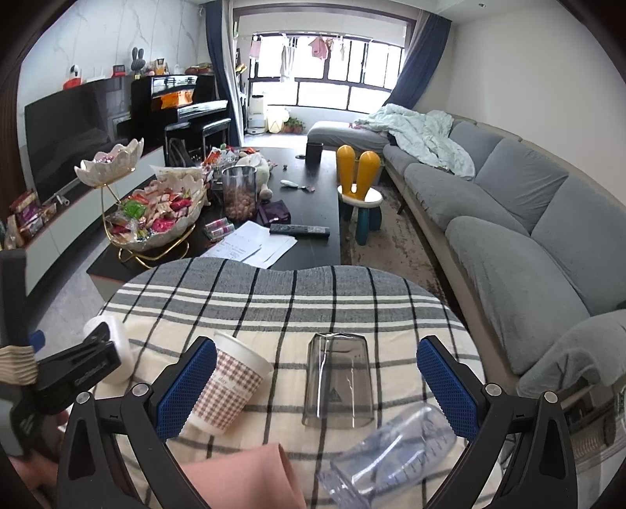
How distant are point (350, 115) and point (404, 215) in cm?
321.9

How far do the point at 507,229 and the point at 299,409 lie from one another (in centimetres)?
116.3

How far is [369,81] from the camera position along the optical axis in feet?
11.09

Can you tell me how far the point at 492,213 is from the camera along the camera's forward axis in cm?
97.2

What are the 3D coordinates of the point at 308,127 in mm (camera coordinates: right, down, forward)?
(-137, -2690, 3995)

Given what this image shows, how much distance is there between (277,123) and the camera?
387.9 cm

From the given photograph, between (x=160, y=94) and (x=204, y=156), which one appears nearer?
(x=160, y=94)

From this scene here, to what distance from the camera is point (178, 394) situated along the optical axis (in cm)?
6.8

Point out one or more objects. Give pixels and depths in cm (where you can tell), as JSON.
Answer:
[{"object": "black coffee table", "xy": [319, 209], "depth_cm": 76.6}, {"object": "pink cup", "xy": [243, 478]}, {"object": "checked paper cup", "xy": [229, 386], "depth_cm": 19.2}, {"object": "smoky glass", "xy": [339, 382]}, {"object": "grey sofa", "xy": [509, 219], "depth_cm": 98.7}, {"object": "clear bottle-like cup", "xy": [387, 458]}]

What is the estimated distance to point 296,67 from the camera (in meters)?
3.22

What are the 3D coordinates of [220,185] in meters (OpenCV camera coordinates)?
(-0.317, -0.279, 0.719)

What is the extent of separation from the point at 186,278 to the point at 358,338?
0.29m

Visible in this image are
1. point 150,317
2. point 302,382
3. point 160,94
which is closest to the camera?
point 302,382

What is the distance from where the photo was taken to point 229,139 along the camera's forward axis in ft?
8.92

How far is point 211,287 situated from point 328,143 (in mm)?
2168

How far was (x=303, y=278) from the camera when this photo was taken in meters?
0.38

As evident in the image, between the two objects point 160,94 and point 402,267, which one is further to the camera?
point 160,94

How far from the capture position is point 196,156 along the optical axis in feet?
7.20
